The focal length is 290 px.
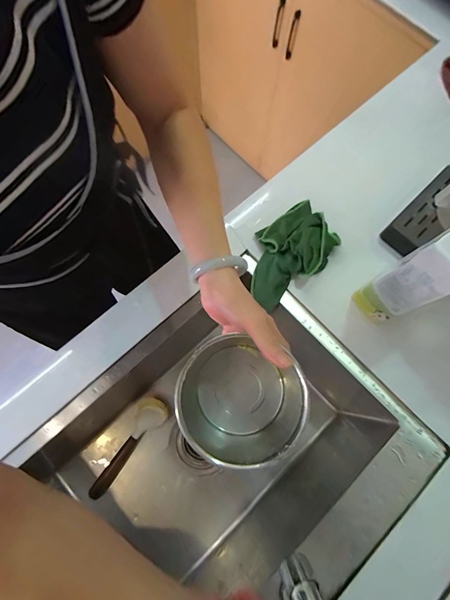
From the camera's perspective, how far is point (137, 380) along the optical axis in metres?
0.646

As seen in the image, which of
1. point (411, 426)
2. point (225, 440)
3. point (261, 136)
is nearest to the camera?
point (225, 440)

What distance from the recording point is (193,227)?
1.132ft

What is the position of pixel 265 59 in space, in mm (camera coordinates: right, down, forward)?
(151, -887, 1101)

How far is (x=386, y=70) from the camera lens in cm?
82.6

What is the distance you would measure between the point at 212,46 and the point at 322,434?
1.476 metres

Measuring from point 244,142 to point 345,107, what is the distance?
570 millimetres

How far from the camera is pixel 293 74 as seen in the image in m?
1.063

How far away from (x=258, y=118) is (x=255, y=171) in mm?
266

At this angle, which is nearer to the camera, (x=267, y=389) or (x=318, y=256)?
(x=267, y=389)

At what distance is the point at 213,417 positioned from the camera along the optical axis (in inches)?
15.17

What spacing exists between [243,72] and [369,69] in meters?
0.555

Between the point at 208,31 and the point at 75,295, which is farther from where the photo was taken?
the point at 208,31

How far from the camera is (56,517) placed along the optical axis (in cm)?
23.4

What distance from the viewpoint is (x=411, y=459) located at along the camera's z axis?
1.414ft

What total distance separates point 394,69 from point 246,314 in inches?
36.41

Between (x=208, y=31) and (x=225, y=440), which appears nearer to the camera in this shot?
(x=225, y=440)

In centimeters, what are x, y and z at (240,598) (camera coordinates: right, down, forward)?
(1.9, 36.3, 33.8)

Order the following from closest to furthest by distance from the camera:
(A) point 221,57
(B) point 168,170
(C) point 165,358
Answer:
(B) point 168,170 → (C) point 165,358 → (A) point 221,57

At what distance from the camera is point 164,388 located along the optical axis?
67.5cm

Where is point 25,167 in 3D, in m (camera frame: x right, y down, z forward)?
(-0.147, -0.098, 0.215)

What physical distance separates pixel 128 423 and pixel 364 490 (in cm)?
49.6

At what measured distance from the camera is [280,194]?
3.730ft
